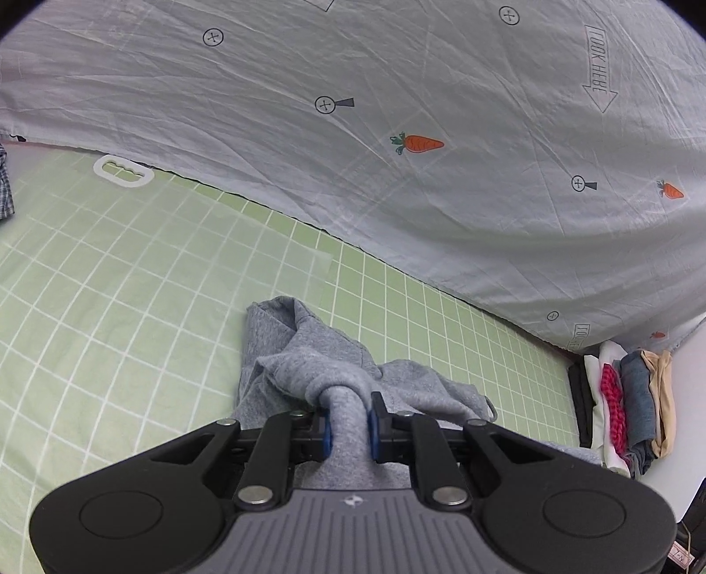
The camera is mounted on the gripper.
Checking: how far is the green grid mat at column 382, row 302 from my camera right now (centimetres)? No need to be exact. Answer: 46 centimeters.
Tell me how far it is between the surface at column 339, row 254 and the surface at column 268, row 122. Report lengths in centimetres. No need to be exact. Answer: 22 centimeters.
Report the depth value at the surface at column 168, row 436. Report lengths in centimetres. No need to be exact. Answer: 23 centimeters.
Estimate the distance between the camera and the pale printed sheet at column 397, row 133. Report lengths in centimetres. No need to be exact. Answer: 41 centimeters.
